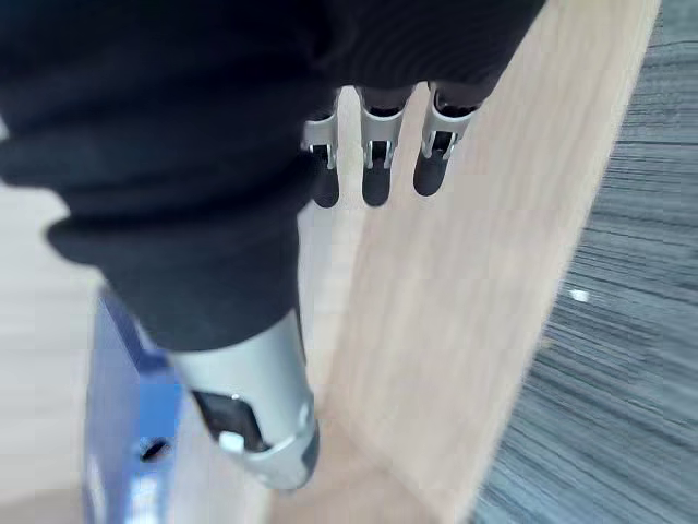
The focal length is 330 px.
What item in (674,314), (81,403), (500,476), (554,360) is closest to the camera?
(674,314)

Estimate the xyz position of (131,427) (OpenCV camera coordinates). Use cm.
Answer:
(-17.6, 13.1, 28.4)

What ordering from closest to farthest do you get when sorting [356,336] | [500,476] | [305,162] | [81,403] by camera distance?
1. [305,162]
2. [81,403]
3. [500,476]
4. [356,336]

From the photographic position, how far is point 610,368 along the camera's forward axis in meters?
0.442

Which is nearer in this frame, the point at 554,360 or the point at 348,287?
the point at 554,360

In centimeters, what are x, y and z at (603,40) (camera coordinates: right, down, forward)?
(33.1, -28.9, 40.5)

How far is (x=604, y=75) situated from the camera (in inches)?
15.95

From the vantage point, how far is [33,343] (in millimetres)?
393

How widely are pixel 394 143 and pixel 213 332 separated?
0.402 ft

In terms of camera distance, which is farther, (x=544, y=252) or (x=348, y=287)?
(x=348, y=287)

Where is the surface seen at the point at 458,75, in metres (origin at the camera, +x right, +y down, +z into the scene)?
(0.028, -0.045, 0.076)

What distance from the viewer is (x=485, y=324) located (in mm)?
505

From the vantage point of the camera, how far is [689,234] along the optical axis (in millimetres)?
387

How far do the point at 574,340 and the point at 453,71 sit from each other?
1.728ft

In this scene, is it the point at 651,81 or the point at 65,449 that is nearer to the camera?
the point at 651,81

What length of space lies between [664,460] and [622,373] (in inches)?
4.26

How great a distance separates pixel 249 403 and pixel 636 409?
55.1 centimetres

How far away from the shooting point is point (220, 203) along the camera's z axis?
0.051 meters

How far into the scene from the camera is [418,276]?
0.588 meters

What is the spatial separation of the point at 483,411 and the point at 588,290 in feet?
0.754

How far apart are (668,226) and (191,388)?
0.554 metres

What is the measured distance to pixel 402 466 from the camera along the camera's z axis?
1.995 ft

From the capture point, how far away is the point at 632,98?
426 millimetres
